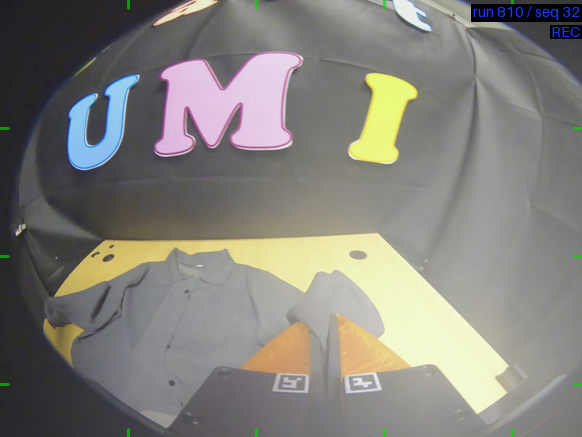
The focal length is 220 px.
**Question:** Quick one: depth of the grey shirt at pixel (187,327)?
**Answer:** About 30.8 centimetres from the camera.

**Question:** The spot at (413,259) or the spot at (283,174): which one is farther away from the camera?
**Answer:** The spot at (413,259) is further.

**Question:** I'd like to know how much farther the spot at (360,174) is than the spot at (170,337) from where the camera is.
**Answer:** By about 29.8 centimetres.

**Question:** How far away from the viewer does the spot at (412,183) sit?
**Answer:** It's about 61.1 centimetres away.

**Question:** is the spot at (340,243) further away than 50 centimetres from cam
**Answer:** yes

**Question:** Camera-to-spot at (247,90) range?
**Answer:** It's about 40.7 centimetres away.

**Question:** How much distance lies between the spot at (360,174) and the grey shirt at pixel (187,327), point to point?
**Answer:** Just about 60.8 centimetres.

